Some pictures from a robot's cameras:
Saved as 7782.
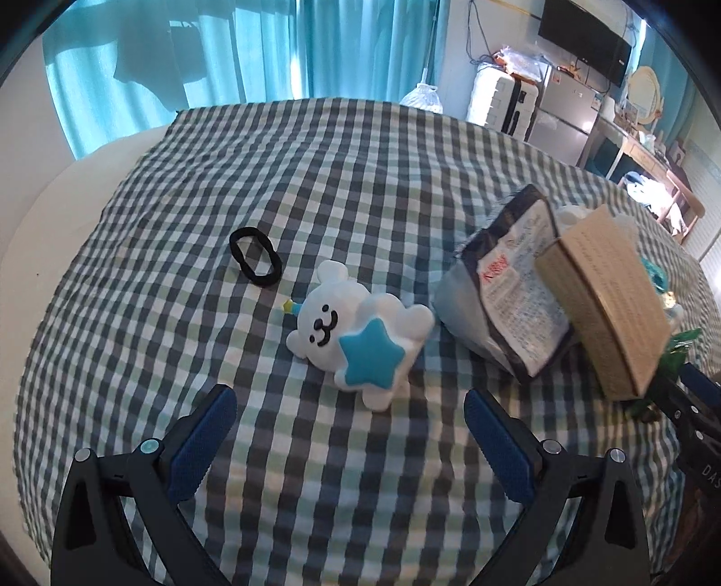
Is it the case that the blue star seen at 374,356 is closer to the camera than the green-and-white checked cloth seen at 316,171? Yep.
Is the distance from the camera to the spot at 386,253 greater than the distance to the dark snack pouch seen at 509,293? Yep.
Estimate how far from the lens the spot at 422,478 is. 11.4 centimeters.
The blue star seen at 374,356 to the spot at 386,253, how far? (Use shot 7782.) The distance is about 9.3 centimeters.
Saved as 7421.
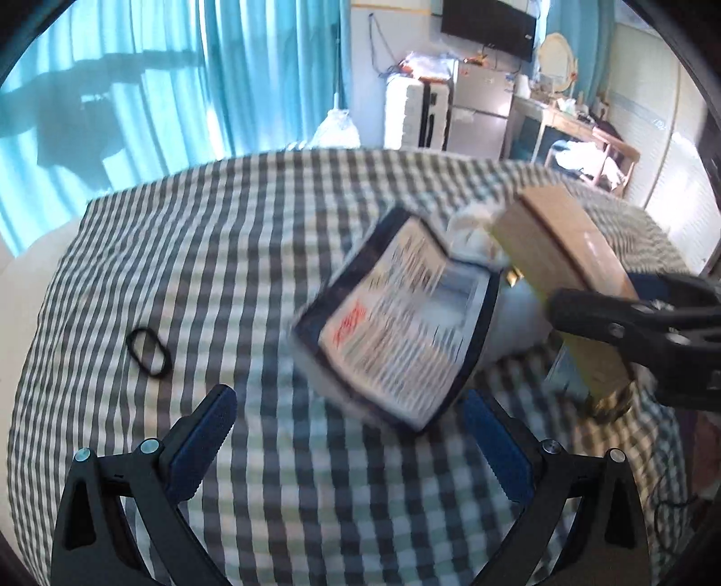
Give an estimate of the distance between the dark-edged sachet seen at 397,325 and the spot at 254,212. Roughly 17.5 centimeters in a straight line.
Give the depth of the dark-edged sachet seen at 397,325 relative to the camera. About 13.4 centimeters.
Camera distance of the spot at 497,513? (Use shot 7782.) Close to 10.2 centimeters.
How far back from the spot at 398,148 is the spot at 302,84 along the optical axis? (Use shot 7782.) Approximately 117.7 centimeters.
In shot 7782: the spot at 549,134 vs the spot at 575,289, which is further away I think the spot at 549,134.
